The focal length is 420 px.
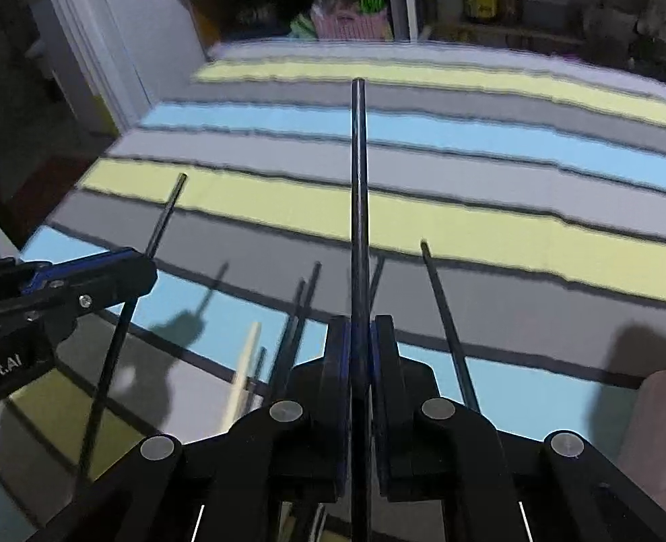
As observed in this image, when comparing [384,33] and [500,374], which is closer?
[500,374]

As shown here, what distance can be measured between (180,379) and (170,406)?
0.017 metres

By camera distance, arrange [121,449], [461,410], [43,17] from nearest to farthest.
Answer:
[461,410] < [121,449] < [43,17]

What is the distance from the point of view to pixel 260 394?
0.698 ft

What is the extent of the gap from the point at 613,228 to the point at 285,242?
0.718ft

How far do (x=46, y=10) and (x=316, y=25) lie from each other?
1.279 metres

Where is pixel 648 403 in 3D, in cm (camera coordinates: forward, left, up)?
(15.2, -15.1, -7.0)

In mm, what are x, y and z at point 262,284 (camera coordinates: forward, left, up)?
(257, 44, -9)

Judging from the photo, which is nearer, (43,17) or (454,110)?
(454,110)

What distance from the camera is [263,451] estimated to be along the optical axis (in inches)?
2.73

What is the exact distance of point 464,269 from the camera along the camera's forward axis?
0.764 ft

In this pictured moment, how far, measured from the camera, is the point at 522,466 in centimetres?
6.6

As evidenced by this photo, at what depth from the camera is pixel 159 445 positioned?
69 millimetres

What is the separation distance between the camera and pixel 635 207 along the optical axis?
23.1 centimetres

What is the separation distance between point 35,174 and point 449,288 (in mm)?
2426

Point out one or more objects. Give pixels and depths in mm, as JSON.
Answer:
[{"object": "striped cloth", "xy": [493, 177], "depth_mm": 273}]

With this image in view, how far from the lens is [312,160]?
0.323m

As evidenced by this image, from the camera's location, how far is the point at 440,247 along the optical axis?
0.807 ft
